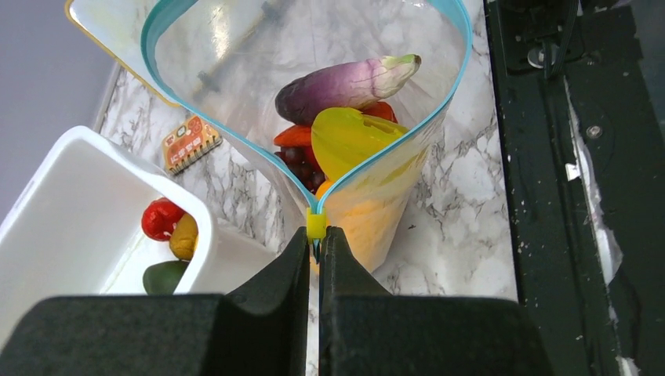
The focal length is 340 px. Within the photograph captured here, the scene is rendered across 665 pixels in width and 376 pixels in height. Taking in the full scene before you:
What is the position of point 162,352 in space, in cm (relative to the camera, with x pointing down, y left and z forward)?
(1.4, 1.6, 3.0)

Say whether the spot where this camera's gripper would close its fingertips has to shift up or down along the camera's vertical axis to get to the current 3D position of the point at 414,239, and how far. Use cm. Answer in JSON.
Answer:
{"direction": "down", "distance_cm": 3.0}

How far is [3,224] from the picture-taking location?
15.95 inches

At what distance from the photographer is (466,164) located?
13.96 inches

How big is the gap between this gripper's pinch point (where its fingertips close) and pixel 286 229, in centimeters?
27.3

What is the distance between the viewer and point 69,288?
0.468m

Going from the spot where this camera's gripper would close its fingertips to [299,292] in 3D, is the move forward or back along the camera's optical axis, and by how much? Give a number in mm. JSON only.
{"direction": "back", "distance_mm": 70}

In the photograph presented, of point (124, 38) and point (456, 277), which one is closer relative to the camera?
point (456, 277)

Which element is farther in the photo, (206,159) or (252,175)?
(206,159)

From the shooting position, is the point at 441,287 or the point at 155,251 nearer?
the point at 441,287

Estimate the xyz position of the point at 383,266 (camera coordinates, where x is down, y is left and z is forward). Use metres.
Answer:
(0.077, -0.049, 0.354)

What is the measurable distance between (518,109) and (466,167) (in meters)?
0.081

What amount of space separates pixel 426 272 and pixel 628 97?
24.8 centimetres

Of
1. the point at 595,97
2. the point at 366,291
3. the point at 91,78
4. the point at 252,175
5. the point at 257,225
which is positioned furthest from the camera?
the point at 91,78

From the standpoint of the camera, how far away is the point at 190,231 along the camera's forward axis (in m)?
0.417

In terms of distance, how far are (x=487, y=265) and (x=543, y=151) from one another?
12.5cm

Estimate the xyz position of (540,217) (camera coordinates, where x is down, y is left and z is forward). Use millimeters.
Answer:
(23, -190, 311)

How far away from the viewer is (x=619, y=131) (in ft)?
1.001

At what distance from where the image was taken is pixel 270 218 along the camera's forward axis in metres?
0.431

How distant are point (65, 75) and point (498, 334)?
86.8cm

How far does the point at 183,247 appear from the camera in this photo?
415mm

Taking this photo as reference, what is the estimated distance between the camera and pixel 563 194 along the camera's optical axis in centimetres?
30.9

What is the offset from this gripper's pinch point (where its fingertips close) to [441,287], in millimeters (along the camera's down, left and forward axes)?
(73, -109, 175)

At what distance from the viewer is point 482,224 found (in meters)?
0.329

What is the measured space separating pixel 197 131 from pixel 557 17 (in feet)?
1.616

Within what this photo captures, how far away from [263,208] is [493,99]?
0.301 meters

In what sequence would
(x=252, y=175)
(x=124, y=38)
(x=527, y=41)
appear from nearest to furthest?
1. (x=527, y=41)
2. (x=252, y=175)
3. (x=124, y=38)
